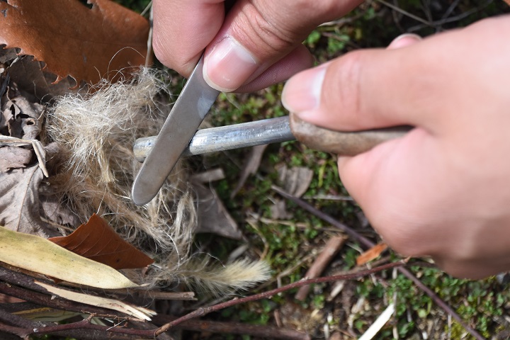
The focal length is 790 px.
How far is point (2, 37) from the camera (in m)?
0.320
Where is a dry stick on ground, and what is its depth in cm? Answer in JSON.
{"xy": [273, 292], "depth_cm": 34.1}
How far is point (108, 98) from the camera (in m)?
0.347
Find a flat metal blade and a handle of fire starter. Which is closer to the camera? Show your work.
Flat metal blade: at (175, 136), depth ~ 30.7 cm
Handle of fire starter: at (342, 137), depth ~ 25.7 cm
Comparison: 25.7 < 30.7
Answer: handle of fire starter
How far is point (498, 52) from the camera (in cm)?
22.5
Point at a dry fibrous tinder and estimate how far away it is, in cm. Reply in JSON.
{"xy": [113, 177], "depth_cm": 34.4}
